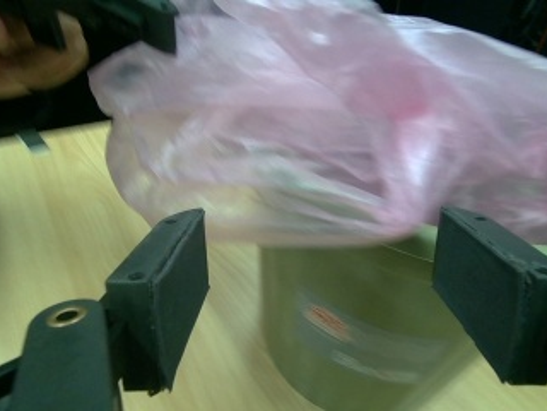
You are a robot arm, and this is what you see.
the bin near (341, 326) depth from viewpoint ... 19 centimeters
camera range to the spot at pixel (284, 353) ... 26 centimeters
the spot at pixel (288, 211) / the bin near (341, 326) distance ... 8 centimeters
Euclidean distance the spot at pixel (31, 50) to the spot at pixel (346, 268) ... 20 centimeters
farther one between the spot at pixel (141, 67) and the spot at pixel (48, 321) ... the spot at pixel (141, 67)
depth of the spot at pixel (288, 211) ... 14 centimeters
